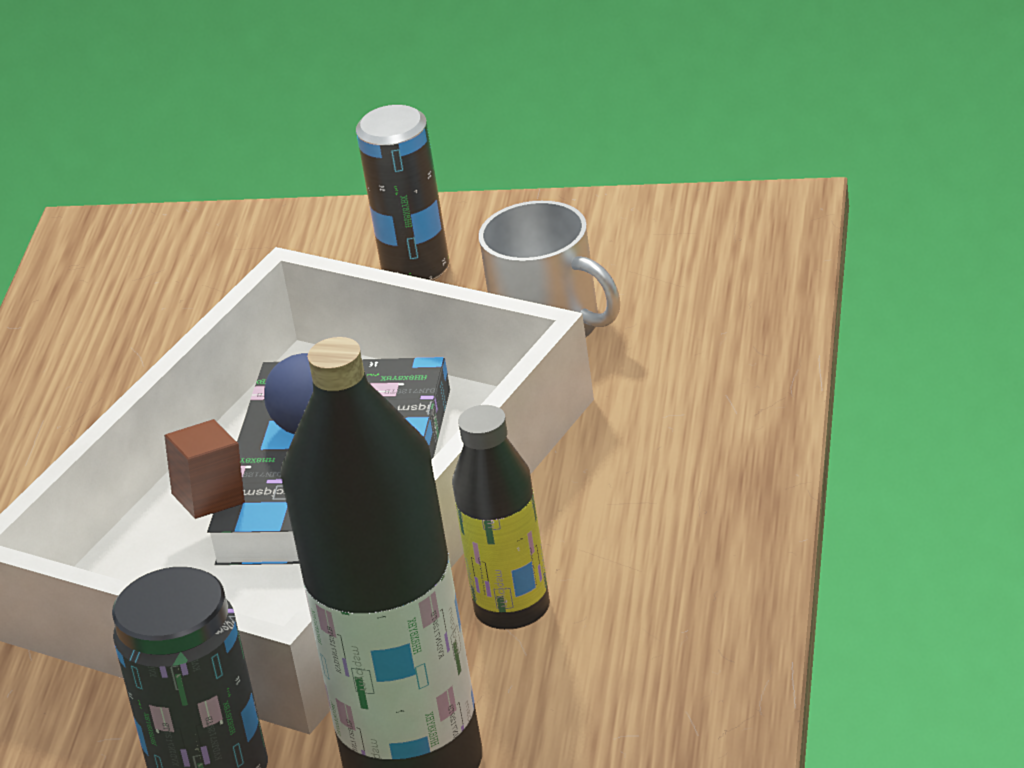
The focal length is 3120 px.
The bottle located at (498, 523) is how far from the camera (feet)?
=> 6.5
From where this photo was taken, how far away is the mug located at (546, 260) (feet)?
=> 7.4
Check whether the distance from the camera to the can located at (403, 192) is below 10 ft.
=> yes
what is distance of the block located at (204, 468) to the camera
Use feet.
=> 6.9
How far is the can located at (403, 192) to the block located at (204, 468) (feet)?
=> 1.1
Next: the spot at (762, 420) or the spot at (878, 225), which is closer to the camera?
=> spot at (762, 420)
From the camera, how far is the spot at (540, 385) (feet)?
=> 7.1
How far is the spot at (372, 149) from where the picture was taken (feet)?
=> 7.6
